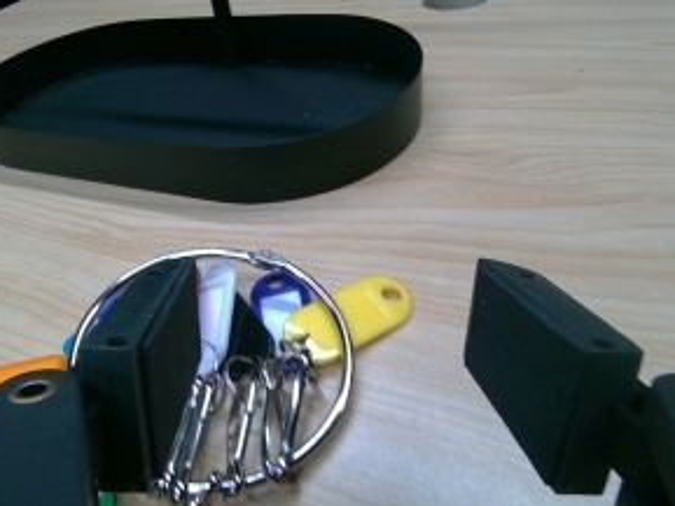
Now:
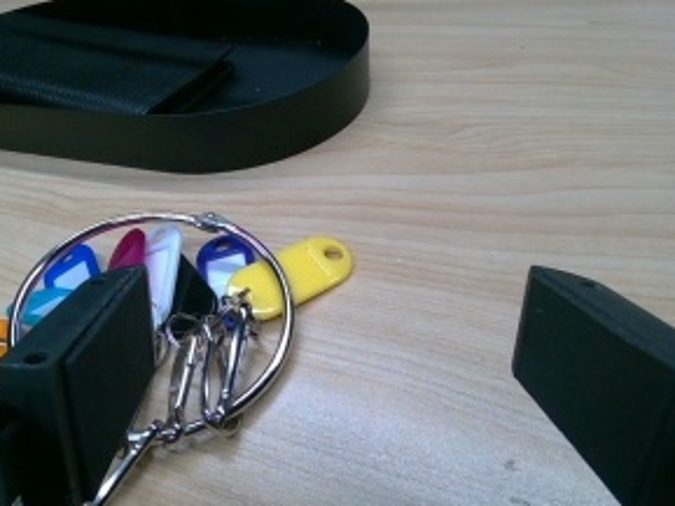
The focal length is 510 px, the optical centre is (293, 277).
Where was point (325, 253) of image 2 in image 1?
[383, 293]
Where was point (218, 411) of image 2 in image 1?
[279, 463]
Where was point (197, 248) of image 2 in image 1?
[251, 284]
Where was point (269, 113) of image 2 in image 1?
[323, 144]
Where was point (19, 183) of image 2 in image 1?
[72, 209]
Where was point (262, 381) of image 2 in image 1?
[324, 431]
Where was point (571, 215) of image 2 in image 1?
[643, 257]
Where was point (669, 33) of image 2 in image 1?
out of view
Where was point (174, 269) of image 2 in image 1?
[229, 308]
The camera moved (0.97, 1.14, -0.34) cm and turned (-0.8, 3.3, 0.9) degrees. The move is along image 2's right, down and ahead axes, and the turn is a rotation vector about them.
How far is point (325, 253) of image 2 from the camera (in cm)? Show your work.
Same point in image 1: (383, 293)
Lens distortion: small
Without the rotation = (383, 293) rotated by (0.8, -3.3, -0.9) degrees = (353, 285)
Shift in y = 285 - 253 = 32 px
Pixels from centre = 285 - 277 = 8 px
Depth = (focal length * move down - pixels from centre * move ahead) / shift = (510 * 1.14 - 8 * (-0.34)) / 32 = (581.4 - (-2.72)) / 32 = 584.12 / 32 = 18.3 cm
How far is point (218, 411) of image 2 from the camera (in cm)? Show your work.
Same point in image 1: (279, 463)
Lens distortion: small
Without the rotation = (279, 463) rotated by (0.8, -3.3, -0.9) degrees = (253, 456)
Shift in y = 456 - 411 = 45 px
Pixels from centre = 456 - 277 = 179 px
Depth = (focal length * move down - pixels from centre * move ahead) / shift = (510 * 1.14 - 179 * (-0.34)) / 45 = (581.4 - (-60.86)) / 45 = 642.26 / 45 = 14.3 cm
